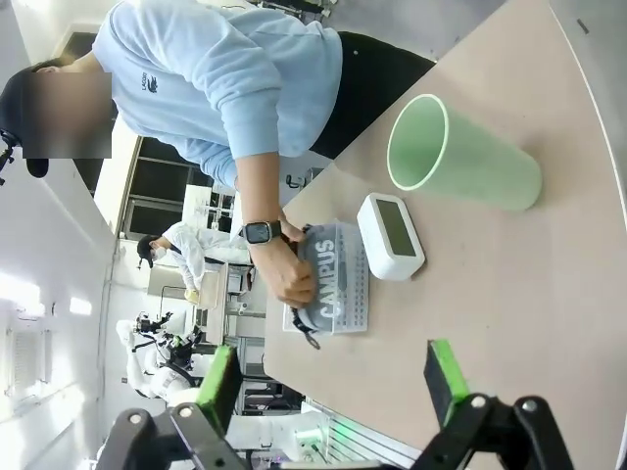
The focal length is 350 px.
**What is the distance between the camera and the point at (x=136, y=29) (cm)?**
Around 56 cm

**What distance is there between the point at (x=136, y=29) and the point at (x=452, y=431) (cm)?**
Around 78 cm

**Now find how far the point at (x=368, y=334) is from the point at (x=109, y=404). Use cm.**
Around 571 cm

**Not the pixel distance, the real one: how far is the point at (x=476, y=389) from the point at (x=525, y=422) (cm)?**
Around 35 cm

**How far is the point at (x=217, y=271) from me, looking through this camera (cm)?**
Around 266 cm

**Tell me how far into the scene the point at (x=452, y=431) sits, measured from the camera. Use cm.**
Around 8 cm

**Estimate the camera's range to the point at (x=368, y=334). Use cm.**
Around 62 cm

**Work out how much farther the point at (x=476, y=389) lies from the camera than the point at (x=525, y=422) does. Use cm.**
Around 29 cm

